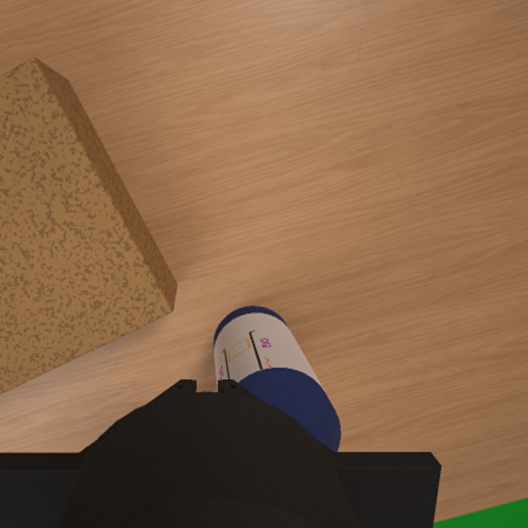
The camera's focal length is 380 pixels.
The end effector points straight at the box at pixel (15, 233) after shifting 11 centimeters to the left and 5 centimeters up.
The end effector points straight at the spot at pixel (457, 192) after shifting 18 centimeters to the right and 7 centimeters up.
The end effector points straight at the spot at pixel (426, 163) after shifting 16 centimeters to the right and 9 centimeters up.
